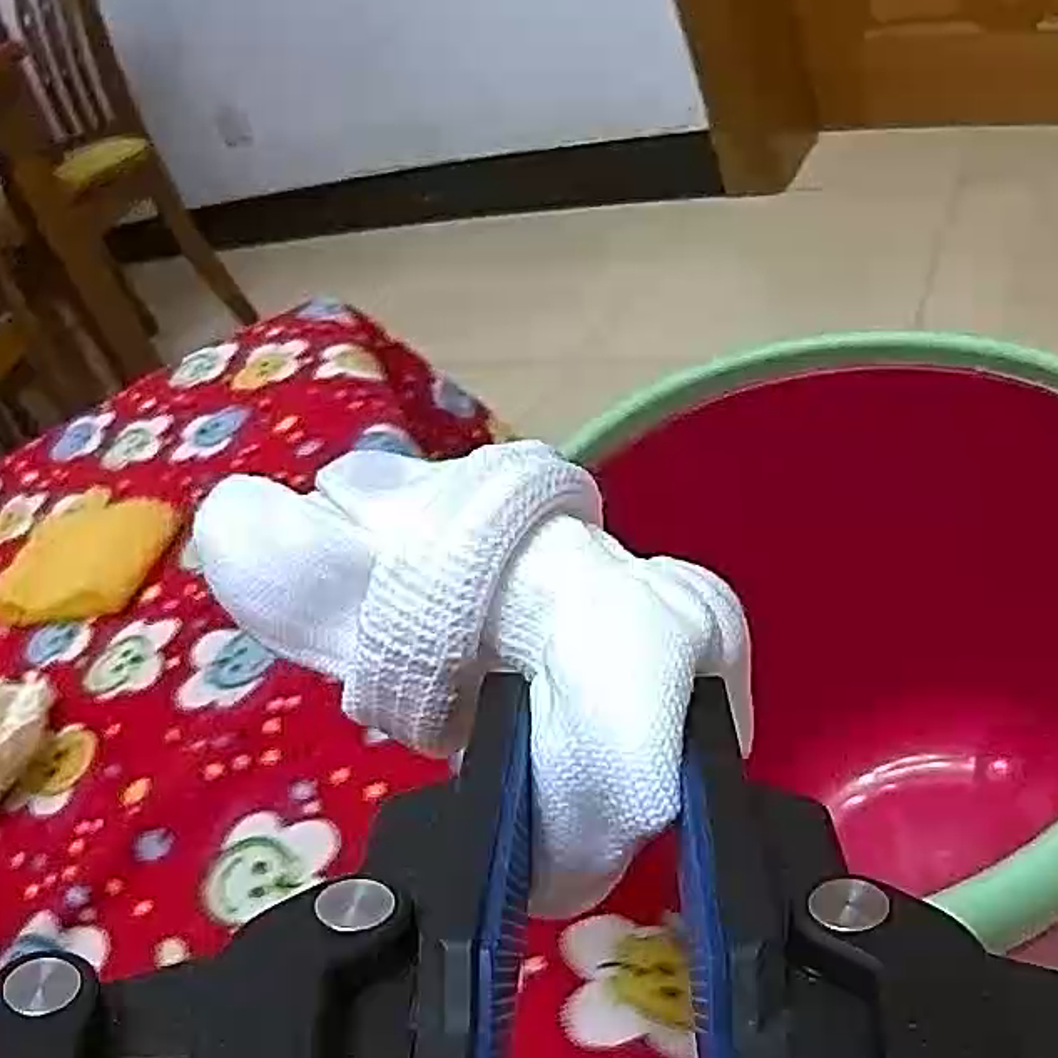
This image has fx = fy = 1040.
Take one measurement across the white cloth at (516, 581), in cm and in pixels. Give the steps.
Actual size ~ 3.9 cm
Edge pixels: (374, 727), (597, 499)
Size in the image = sqrt((597 - 374)**2 + (727 - 499)**2) = 319 px
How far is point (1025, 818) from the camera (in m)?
0.422
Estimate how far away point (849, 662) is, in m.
0.456
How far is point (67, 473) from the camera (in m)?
0.445
